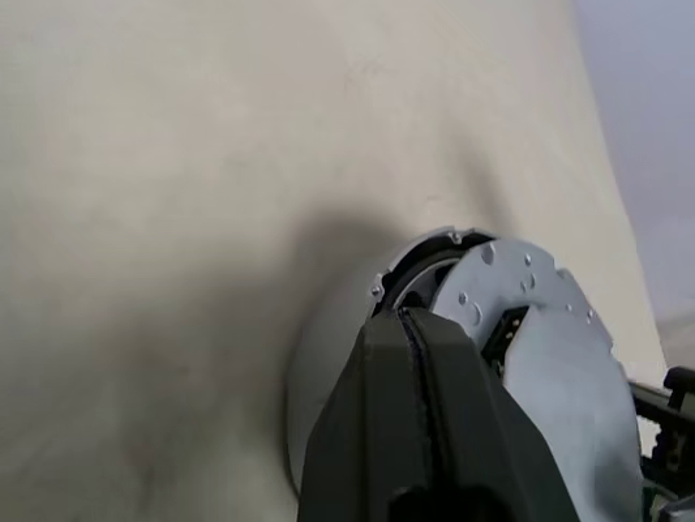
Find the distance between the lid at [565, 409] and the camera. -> 120 mm
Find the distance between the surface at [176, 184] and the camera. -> 134 mm
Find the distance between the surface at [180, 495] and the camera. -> 110 mm
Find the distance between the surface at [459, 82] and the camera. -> 302 mm
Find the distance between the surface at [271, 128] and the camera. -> 169 mm
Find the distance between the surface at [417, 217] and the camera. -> 223 mm
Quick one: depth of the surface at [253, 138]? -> 161 mm
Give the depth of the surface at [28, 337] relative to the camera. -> 98 mm
